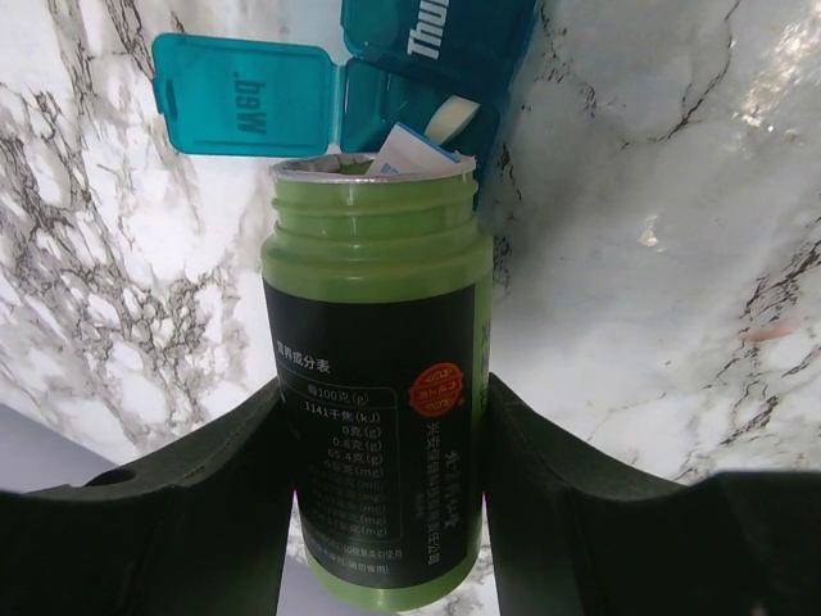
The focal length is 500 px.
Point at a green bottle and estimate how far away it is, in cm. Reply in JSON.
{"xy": [379, 386], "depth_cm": 9.7}
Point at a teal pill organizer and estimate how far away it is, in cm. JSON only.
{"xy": [436, 53], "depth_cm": 10.4}
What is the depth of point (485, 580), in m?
0.348
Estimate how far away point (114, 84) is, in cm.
17.4
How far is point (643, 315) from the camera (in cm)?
15.6
